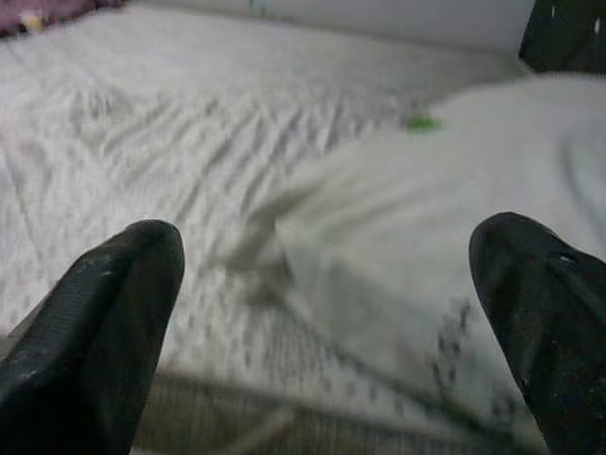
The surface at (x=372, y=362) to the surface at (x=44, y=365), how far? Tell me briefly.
Around 11.9 inches, point to point.

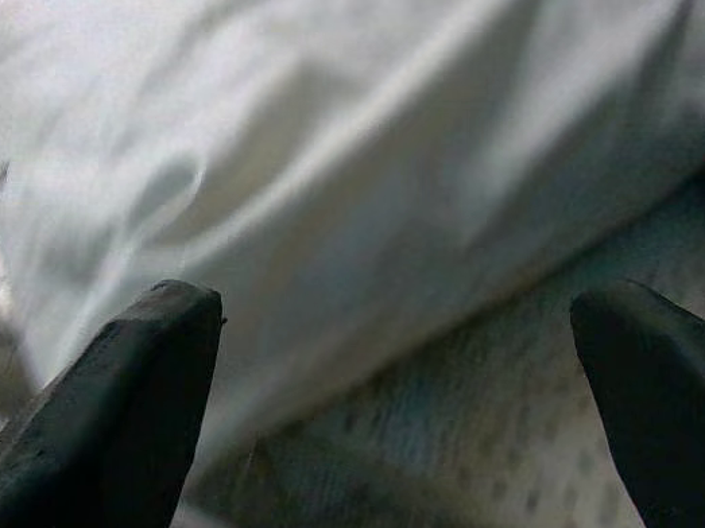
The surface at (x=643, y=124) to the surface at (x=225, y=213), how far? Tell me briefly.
Around 8.6 inches, point to point.

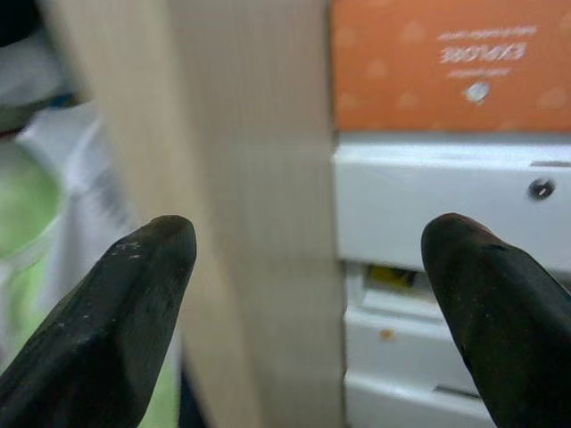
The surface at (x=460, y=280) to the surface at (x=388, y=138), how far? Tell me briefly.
Around 12.4 inches, point to point.

